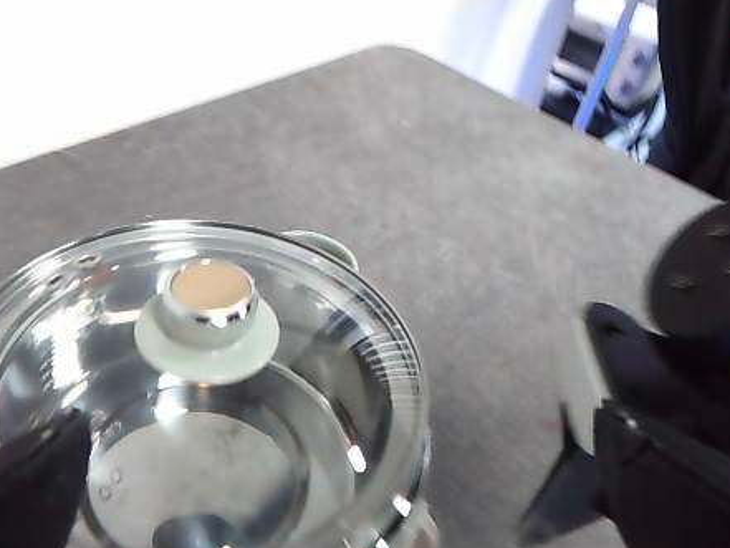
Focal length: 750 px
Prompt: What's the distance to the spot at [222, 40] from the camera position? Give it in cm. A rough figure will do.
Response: 85 cm

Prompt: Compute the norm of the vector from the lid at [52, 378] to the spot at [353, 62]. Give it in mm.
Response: 713 mm

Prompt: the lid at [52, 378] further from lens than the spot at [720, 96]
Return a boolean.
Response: False

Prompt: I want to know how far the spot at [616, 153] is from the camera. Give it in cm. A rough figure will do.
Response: 95 cm

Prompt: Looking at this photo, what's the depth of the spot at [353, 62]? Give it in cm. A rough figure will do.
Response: 102 cm

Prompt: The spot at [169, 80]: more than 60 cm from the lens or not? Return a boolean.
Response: True

